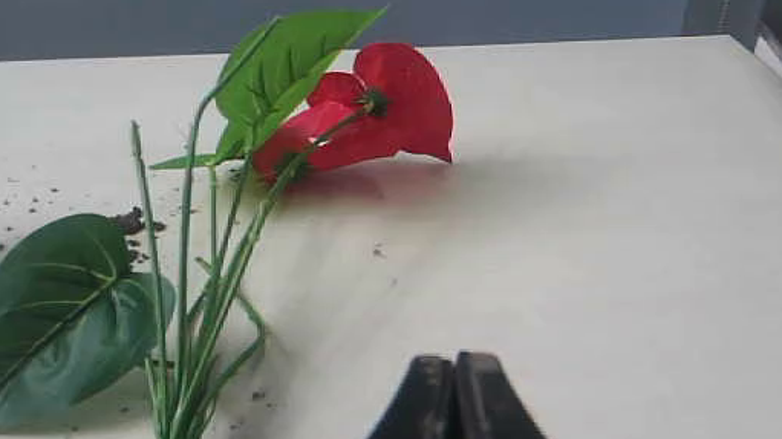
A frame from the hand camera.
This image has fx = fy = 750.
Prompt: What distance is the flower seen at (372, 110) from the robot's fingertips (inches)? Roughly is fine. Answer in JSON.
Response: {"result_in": 15}

